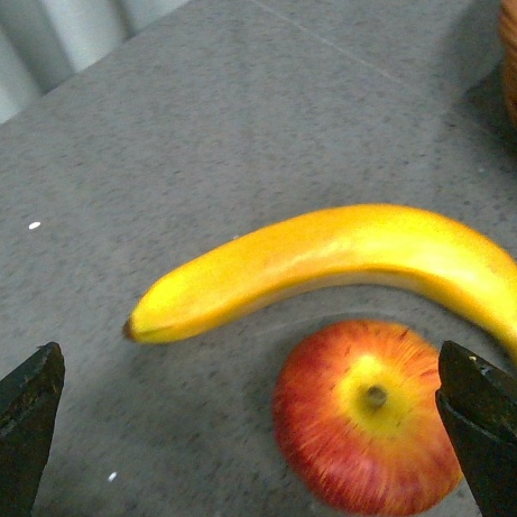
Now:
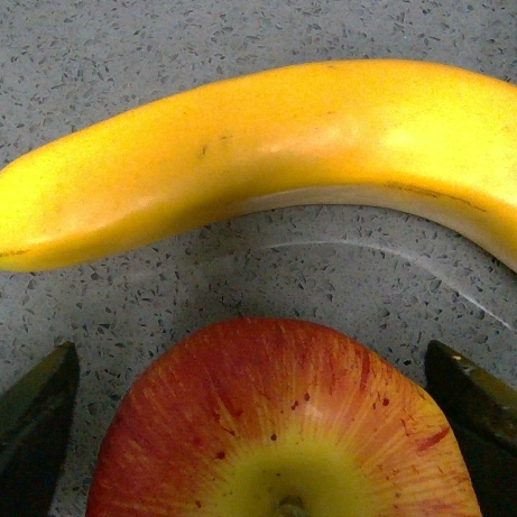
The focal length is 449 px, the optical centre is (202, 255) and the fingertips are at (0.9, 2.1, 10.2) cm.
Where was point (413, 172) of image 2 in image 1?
[381, 262]
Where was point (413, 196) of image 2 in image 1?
[385, 275]
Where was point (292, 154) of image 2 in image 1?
[313, 258]
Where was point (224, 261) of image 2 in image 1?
[280, 328]
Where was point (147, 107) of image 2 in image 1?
[231, 242]
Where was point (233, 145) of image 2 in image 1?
[282, 257]
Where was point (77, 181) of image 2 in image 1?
[198, 284]
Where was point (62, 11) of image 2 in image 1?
[161, 188]
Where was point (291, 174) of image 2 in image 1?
[314, 269]
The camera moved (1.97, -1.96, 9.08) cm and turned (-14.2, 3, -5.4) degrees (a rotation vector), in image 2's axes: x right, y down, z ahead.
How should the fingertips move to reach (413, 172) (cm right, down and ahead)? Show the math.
In image 1: (381, 262)
Lens distortion: small
Corrected for the turn = (381, 262) rotated by (14.2, -3, 5.4) degrees = (362, 166)
Disparity in x = 362 − 413 = -51 px
Pixels from centre = 362 − 202 = 160 px
Depth = (focal length × move right − pixels from centre × move ahead) / disparity = (449 × 1.97 − 160 × 9.08) / (-51) = (884.53 − 1452.8) / (-51) = -568.27 / (-51) = 11.1 cm
Right of the camera = (x − centre x) × depth / focal length = (413 − 202) × 11.1 / 449 = 5.2 cm
Down from the camera = (y − centre y) × depth / focal length = (172 − 255) × 11.1 / 449 = -2.1 cm
From the fingertips = (right, down, depth) − fingertips = (5.2, -2.1, 11.1) − (0.9, 2.1, 10.2) = (4.3, -4.2, 0.9) cm
Between the fingers? no
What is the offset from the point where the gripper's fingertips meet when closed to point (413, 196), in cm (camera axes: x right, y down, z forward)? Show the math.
In image 1: (385, 275)
Lens distortion: small
Corrected for the turn = (385, 275) rotated by (14.2, -3, 5.4) degrees = (363, 179)
Disparity in x = 363 − 413 = -50 px
Pixels from centre = 363 − 202 = 161 px
Depth = (focal length × move right − pixels from centre × move ahead) / disparity = (449 × 1.97 − 161 × 9.08) / (-50) = (884.53 − 1461.88) / (-50) = -577.35 / (-50) = 11.5 cm
Right of the camera = (x − centre x) × depth / focal length = (413 − 202) × 11.5 / 449 = 5.4 cm
Down from the camera = (y − centre y) × depth / focal length = (196 − 255) × 11.5 / 449 = -1.5 cm
From the fingertips = (right, down, depth) − fingertips = (5.4, -1.5, 11.5) − (0.9, 2.1, 10.2) = (4.5, -3.6, 1.3) cm
Between the fingers? no
